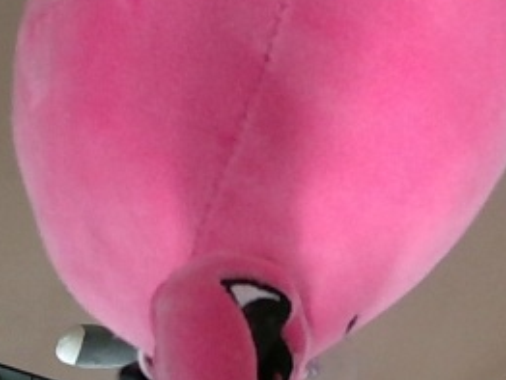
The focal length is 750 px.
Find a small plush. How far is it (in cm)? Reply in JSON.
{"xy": [279, 54], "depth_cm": 16.0}
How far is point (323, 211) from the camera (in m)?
0.158
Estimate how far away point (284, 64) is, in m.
0.160
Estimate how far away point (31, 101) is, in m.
0.182
